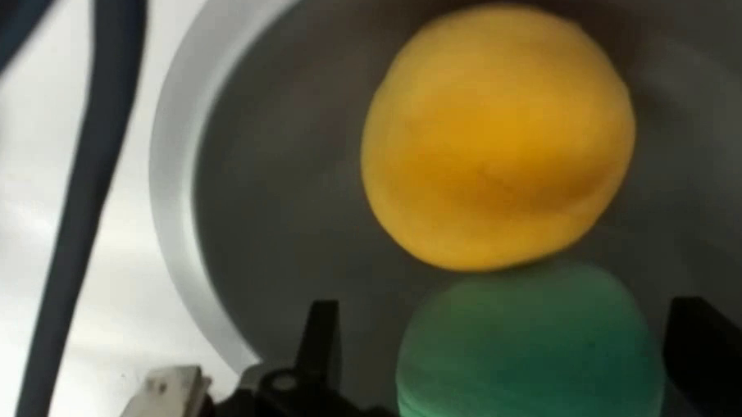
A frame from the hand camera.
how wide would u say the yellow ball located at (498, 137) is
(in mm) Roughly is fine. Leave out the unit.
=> 56
